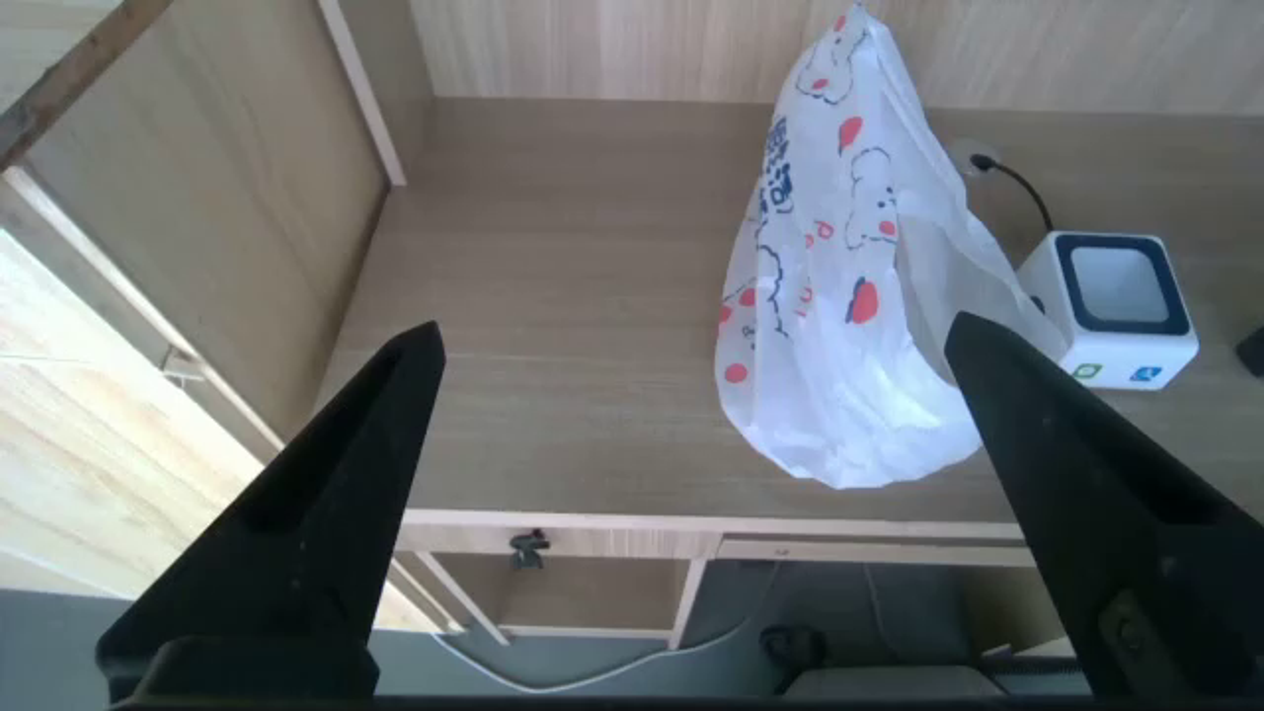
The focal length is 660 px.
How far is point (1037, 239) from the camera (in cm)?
60.9
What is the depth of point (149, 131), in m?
0.356
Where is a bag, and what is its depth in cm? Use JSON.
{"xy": [866, 257], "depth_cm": 40.8}
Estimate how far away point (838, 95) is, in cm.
48.3
